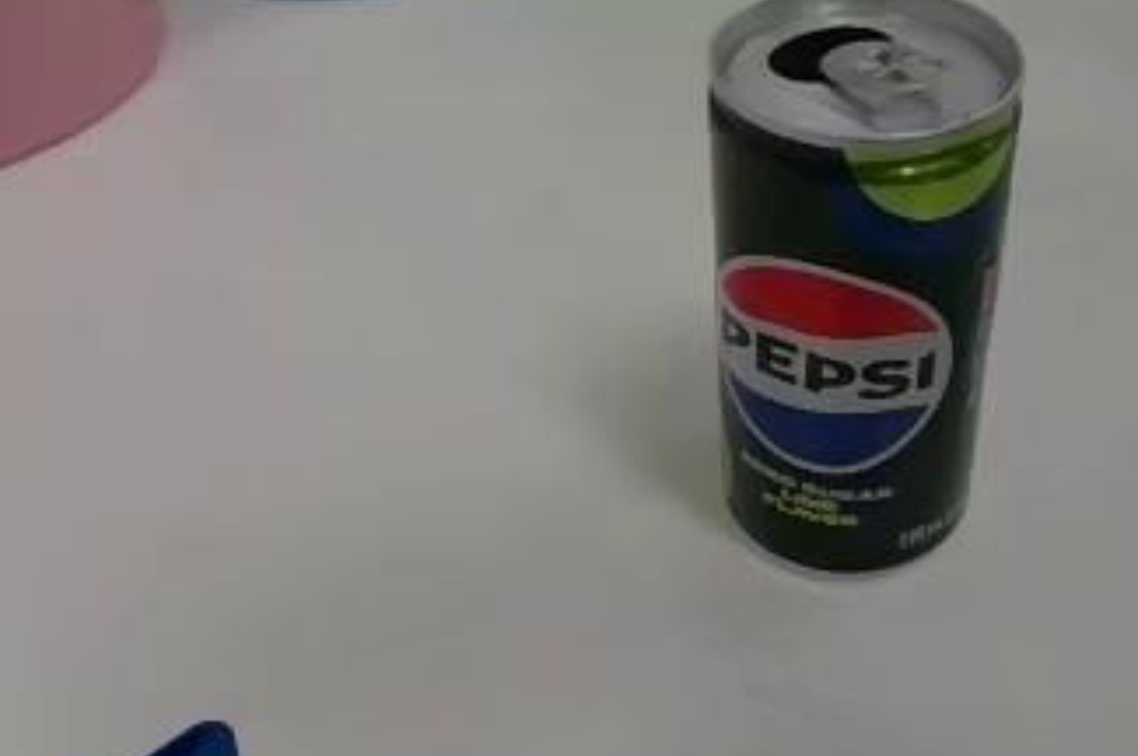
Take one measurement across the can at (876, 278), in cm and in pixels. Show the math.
Real span ≈ 4.9 cm
Endpoints: (716, 278), (996, 278)
Span in the image = 996 - 716 = 280 px
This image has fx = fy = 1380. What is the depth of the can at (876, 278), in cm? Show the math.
Distance from the camera = focal length · real span / span in the image = 1380 · 4.9 / 280 = 24.2 cm
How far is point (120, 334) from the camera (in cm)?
33.9
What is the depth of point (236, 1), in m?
0.468
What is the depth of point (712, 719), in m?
0.250
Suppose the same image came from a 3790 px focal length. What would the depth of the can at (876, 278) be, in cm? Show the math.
Distance from the camera = focal length · real span / span in the image = 3790 · 4.9 / 280 = 66.3 cm
